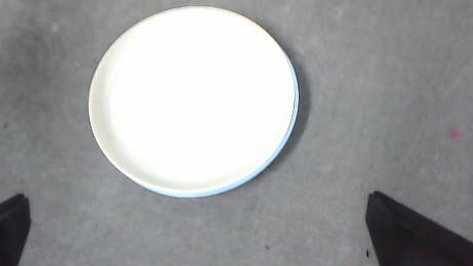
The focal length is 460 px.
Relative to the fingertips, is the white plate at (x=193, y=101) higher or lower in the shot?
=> Higher
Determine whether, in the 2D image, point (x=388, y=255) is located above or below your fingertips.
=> Below
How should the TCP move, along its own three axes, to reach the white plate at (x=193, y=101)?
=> Left 0.5 cm, down 10.4 cm, forward 33.9 cm
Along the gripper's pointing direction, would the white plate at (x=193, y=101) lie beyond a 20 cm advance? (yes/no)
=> Yes
